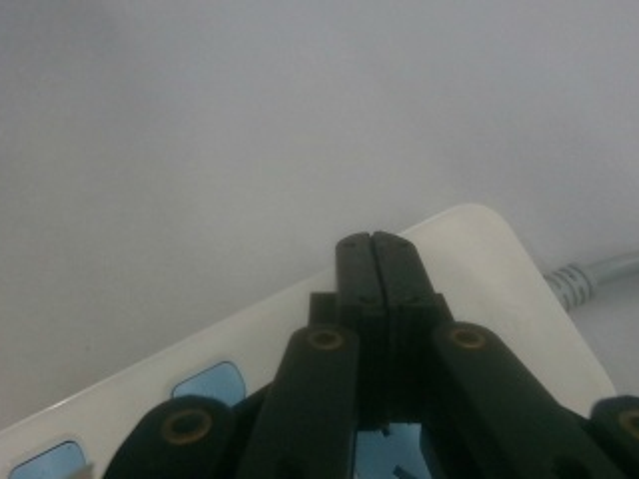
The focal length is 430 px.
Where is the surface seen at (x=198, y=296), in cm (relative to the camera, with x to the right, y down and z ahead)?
(-4.0, 1.9, 14.5)

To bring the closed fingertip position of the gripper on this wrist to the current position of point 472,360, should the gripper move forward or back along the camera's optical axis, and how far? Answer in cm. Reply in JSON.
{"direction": "back", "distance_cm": 4.6}

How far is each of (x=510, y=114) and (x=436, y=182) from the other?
0.041m

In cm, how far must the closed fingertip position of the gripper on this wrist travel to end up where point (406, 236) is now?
1.7

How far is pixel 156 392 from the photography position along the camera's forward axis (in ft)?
0.359

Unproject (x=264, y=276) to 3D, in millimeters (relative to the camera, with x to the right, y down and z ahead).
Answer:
(-18, 12, 146)

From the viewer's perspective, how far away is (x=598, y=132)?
6.23 inches

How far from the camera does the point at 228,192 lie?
155 millimetres

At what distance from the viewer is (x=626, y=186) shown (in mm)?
152

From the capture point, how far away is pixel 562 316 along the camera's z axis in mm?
113

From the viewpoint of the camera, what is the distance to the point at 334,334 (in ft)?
0.243

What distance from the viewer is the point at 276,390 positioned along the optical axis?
0.061 meters

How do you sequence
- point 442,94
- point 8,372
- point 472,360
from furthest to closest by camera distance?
1. point 442,94
2. point 8,372
3. point 472,360

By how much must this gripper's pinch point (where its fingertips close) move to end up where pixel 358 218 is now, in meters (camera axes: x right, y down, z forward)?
(0.001, -0.016, 0.039)

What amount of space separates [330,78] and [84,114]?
9.4 cm

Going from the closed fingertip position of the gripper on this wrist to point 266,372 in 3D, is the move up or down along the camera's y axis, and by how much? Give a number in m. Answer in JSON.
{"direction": "down", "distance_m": 0.025}

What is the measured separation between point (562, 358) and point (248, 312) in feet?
0.269

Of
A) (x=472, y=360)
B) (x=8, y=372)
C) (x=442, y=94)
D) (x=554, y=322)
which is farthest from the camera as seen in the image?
(x=442, y=94)

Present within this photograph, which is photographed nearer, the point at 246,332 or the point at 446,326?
the point at 446,326

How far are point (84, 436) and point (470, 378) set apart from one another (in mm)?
96

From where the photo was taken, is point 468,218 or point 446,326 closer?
point 446,326

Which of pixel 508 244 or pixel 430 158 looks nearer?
pixel 508 244

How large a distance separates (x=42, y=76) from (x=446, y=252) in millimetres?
166

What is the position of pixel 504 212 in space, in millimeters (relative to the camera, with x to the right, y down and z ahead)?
(65, -9, 150)

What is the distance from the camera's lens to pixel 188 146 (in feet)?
0.527

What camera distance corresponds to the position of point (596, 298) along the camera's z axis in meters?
0.141

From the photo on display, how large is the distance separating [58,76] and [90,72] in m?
0.012
